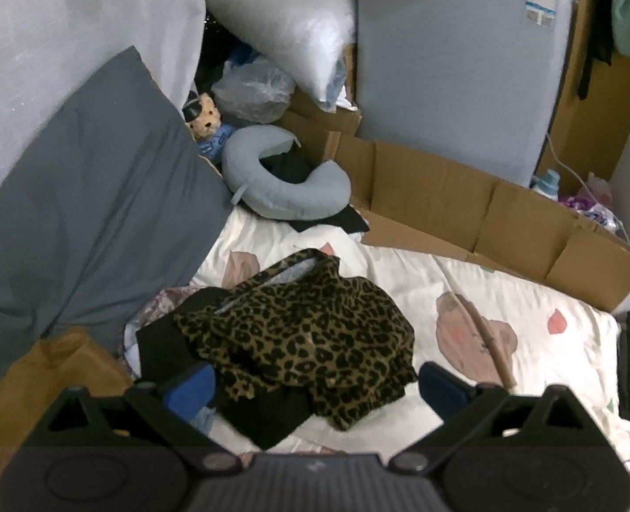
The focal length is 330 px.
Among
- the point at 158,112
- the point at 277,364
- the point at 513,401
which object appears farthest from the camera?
the point at 158,112

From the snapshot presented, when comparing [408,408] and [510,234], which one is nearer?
[408,408]

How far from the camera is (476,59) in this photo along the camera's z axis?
498mm

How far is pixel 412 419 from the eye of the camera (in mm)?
458

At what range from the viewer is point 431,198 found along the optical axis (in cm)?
72.9

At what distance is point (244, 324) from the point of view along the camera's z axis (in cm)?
45.4

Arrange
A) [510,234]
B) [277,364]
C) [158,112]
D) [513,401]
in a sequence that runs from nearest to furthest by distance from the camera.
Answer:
[513,401]
[277,364]
[158,112]
[510,234]

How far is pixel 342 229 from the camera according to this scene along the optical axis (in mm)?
695

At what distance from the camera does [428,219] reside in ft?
2.529

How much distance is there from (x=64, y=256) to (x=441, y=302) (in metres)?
0.692

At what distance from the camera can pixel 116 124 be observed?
44.3 cm

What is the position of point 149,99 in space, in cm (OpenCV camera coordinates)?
(-30.4, -29.7, 49.4)

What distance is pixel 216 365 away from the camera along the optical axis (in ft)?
1.393

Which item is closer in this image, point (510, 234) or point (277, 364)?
point (277, 364)

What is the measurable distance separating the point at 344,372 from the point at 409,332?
16.0 cm

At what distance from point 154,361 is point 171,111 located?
0.460 m

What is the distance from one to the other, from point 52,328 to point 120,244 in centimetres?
18.7

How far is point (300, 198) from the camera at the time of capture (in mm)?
662

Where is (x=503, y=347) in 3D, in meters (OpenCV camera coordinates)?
(0.371, 0.170, 0.536)

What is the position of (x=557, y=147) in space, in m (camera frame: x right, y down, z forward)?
(0.680, -0.327, 0.690)

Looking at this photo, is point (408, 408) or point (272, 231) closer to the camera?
point (408, 408)

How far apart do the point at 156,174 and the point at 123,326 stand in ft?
0.915

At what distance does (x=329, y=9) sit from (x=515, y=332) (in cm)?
76.9
